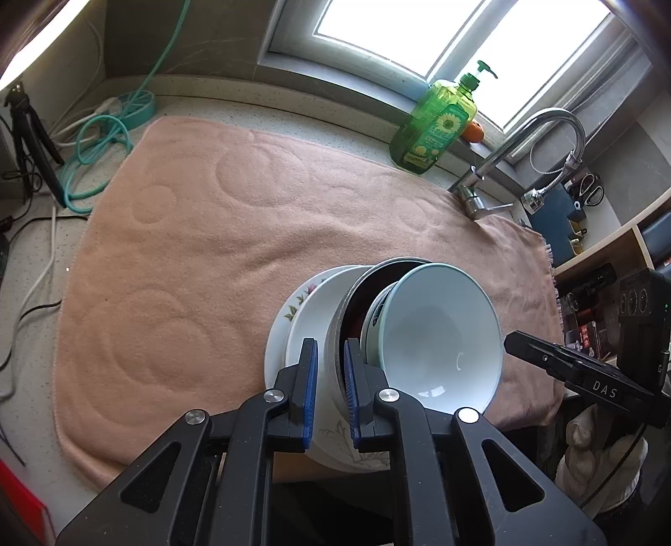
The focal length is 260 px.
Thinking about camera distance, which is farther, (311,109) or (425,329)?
(311,109)

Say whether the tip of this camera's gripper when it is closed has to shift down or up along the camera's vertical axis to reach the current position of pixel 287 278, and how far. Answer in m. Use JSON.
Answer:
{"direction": "up", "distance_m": 0.035}

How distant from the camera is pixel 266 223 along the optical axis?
268mm

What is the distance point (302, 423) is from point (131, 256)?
0.24 m

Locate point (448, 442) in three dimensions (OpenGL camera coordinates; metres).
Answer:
(0.038, -0.053, -0.065)

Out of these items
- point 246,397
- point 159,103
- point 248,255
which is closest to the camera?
point 246,397

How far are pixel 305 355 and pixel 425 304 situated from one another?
97 millimetres

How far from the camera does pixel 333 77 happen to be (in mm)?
405

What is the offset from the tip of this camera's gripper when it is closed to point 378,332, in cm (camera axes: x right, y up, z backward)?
(2.4, 0.7, 0.2)

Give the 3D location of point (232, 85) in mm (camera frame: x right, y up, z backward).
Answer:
(-187, 367, -362)

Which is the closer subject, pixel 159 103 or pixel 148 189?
pixel 148 189

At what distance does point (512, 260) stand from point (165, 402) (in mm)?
622

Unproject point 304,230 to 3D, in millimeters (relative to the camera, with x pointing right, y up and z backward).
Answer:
(-29, 53, -277)

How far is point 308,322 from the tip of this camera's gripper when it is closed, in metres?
0.07

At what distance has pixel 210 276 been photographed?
0.23 meters

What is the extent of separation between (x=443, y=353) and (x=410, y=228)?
0.738 ft

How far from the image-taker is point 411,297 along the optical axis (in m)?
0.16

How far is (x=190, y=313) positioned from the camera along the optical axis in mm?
207

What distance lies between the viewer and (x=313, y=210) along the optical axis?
0.987 ft

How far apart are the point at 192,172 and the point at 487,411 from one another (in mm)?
509

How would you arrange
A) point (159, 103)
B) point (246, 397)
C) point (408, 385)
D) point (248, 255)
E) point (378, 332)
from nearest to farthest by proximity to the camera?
point (378, 332), point (408, 385), point (246, 397), point (248, 255), point (159, 103)

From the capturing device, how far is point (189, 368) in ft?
0.62

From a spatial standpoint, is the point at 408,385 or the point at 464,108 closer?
the point at 408,385

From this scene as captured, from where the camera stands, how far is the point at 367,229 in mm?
317

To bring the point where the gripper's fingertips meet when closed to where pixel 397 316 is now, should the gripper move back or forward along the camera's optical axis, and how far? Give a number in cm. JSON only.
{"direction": "forward", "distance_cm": 2.7}

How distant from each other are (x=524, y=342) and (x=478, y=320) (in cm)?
4.6

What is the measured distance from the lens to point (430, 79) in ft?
1.49
